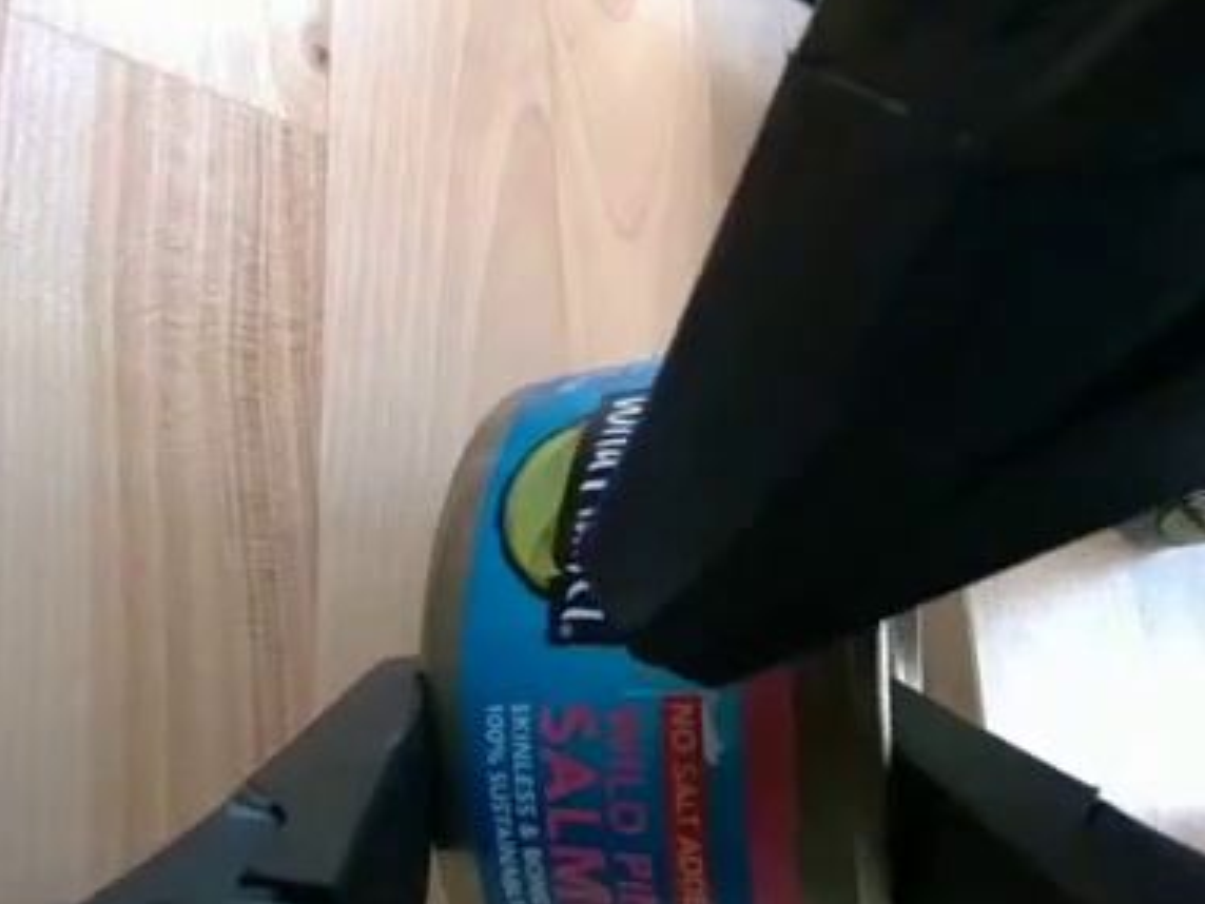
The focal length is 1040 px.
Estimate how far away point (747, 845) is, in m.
0.085
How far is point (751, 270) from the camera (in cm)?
6.8
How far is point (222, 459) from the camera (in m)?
0.139
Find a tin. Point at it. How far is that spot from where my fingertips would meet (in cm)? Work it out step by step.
Where the fingertips would meet: pixel (640, 715), depth ≈ 10.9 cm
Tin: pixel (659, 804), depth ≈ 8.7 cm
Ahead = object depth − fingertip depth = 8.7 − 10.9 = -2.2 cm
Right of the fingertips ≈ -0.1 cm
Down from the fingertips ≈ 0.4 cm
Distance = √(ahead² + right² + down²) = √((-2.2)² + (-0.1)² + 0.4²) = 2.2 cm
